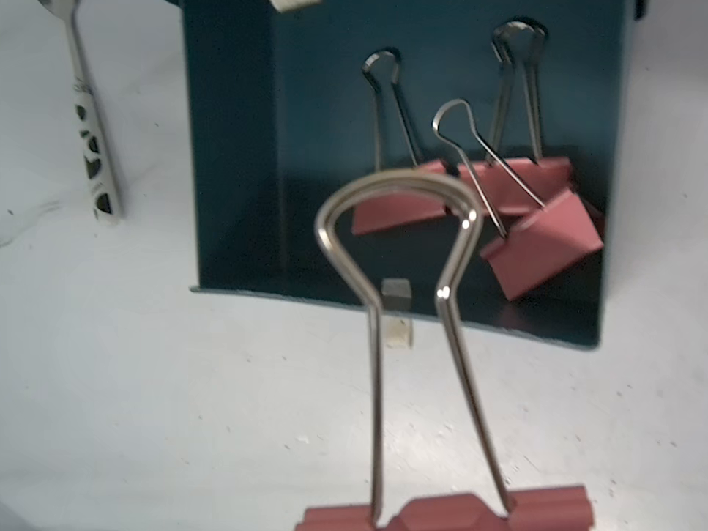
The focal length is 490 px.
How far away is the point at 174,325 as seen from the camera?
13.92 inches

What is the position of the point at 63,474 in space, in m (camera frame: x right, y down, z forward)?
(-0.224, 0.157, 0.435)

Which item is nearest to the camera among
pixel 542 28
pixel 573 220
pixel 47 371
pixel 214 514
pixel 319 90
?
pixel 573 220

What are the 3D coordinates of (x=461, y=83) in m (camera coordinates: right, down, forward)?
(0.053, -0.080, 0.235)

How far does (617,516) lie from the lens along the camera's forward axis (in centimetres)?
20.9

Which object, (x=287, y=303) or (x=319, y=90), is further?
(x=287, y=303)

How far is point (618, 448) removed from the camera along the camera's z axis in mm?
208

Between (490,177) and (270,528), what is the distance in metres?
0.25

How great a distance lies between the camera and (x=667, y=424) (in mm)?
195

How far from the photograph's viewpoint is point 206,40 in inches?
9.89

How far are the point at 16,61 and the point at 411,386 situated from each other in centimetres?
35.3

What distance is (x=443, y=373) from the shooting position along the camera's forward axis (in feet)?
0.83

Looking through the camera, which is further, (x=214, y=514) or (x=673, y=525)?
(x=214, y=514)

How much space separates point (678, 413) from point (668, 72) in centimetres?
13.8

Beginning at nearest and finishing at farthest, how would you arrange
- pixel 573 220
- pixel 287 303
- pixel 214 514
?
pixel 573 220 → pixel 287 303 → pixel 214 514

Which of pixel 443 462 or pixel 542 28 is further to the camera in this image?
pixel 443 462

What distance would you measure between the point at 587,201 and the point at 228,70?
0.18 metres

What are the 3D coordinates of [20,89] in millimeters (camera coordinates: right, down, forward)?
(-226, -112, 409)

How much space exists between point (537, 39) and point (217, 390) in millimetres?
269

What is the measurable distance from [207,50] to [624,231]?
0.20 meters

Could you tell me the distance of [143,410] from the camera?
378 mm

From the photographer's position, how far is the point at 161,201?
35.0cm

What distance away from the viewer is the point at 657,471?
0.652ft
